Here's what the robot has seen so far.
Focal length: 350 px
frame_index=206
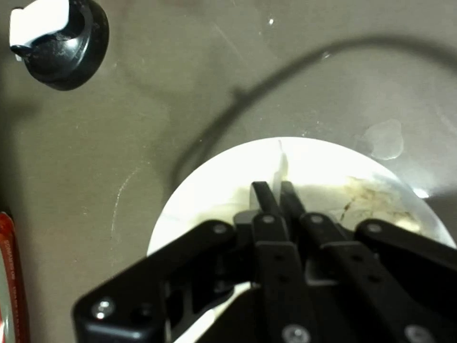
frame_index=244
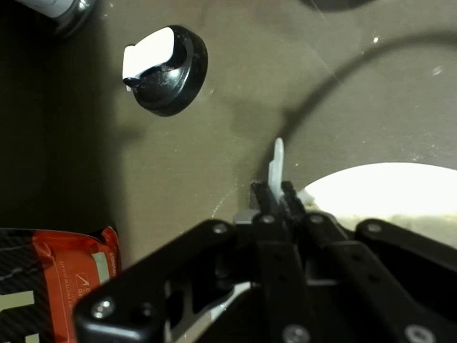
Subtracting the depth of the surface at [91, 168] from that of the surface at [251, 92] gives -12.4 centimeters.
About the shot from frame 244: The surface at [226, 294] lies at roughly 12.2 centimeters from the camera.
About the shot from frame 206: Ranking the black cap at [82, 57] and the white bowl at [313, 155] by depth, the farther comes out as the black cap.
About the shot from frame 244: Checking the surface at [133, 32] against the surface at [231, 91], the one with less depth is the surface at [231, 91].
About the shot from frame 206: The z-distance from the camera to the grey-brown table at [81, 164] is 32.4 centimeters.
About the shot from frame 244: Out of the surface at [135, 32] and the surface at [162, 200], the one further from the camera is the surface at [135, 32].
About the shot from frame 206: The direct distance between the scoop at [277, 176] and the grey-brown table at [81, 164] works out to 22.1 centimeters.
